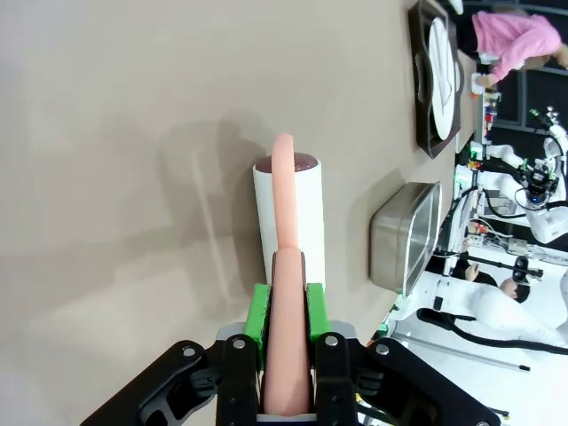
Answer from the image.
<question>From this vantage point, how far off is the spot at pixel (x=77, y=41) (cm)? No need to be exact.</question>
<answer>About 11cm.</answer>
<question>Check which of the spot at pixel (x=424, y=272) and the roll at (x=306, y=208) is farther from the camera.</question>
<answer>The spot at pixel (x=424, y=272), it's more distant.</answer>
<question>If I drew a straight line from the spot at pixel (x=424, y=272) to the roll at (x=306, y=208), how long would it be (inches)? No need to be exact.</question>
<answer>My estimate is 34in.</answer>
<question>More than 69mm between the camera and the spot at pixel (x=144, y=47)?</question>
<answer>yes</answer>
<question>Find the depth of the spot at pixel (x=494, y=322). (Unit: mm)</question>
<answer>716mm, roughly.</answer>
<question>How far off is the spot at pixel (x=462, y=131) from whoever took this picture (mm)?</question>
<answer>Somewhere near 1762mm.</answer>
